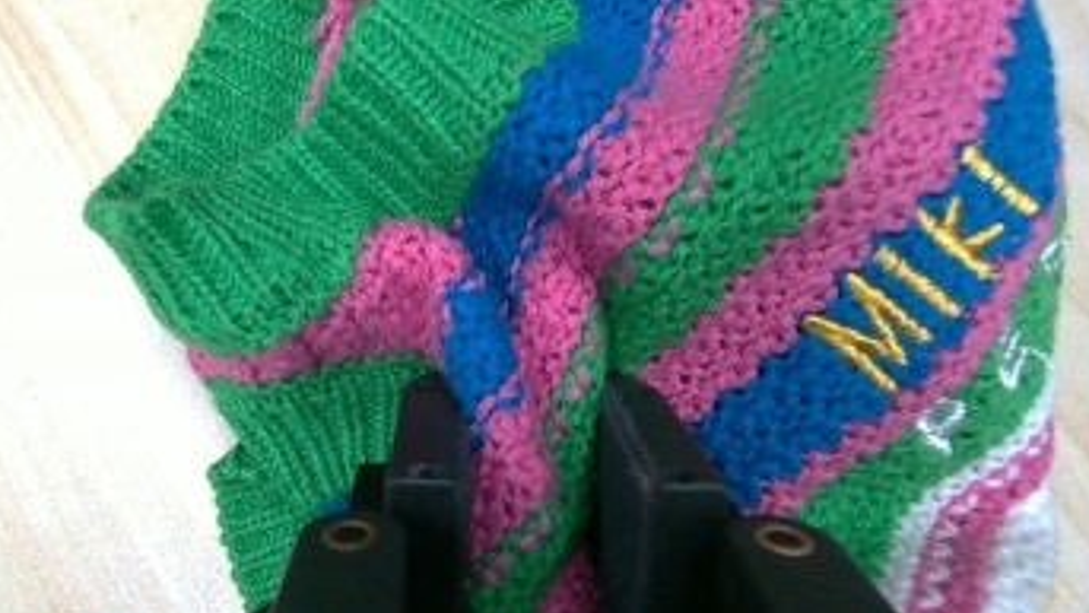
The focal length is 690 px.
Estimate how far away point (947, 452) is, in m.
0.09
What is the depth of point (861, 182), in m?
0.08
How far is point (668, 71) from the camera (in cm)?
8.5
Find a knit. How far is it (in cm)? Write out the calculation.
Pixel: (741, 233)
Endpoints: (201, 374), (1049, 374)
Size in pixels = 1049 − 201 = 848 px
Actual size ≈ 10.7 cm
Distance from the camera = focal length × actual size ÷ size in pixels = 690 × 10.7 ÷ 848 = 8.7 cm
